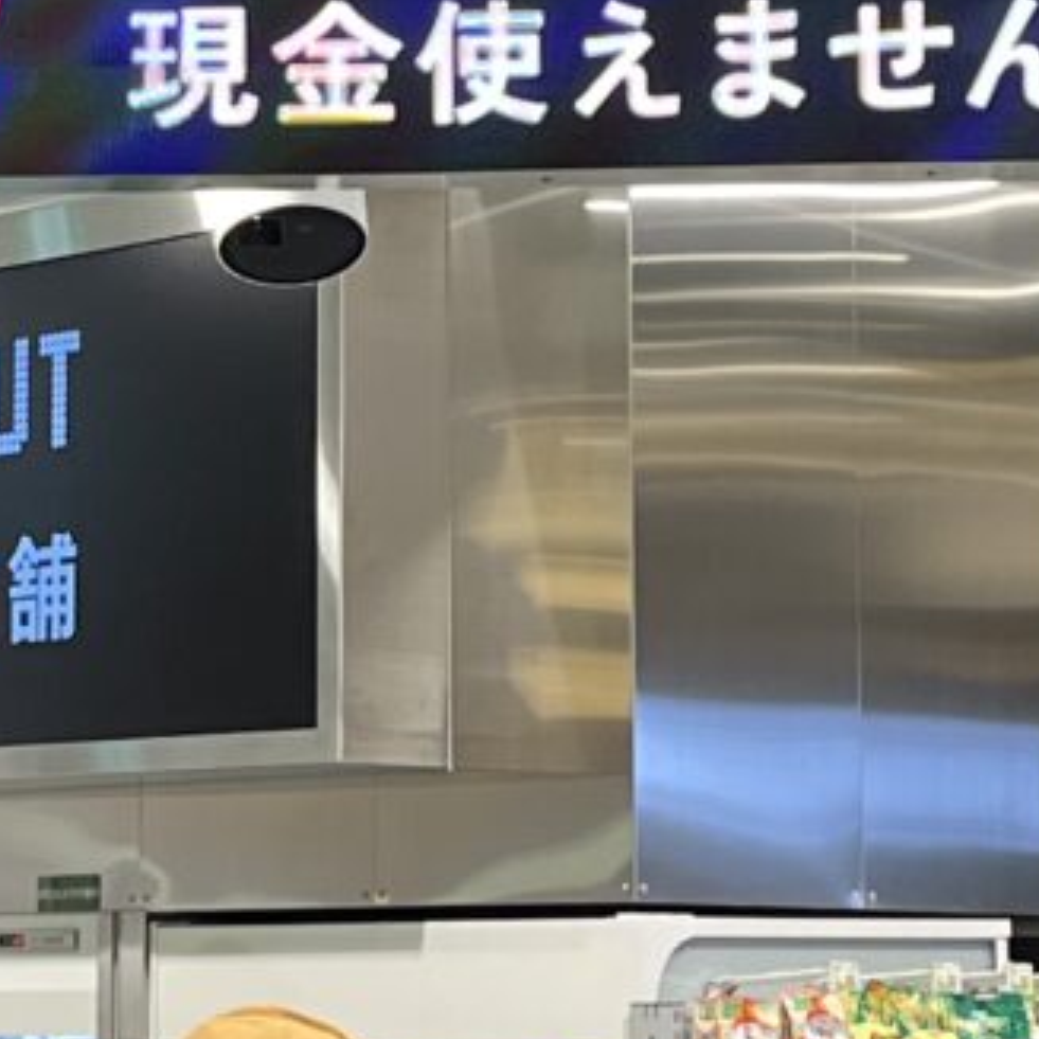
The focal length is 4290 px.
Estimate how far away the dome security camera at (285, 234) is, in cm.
477.0
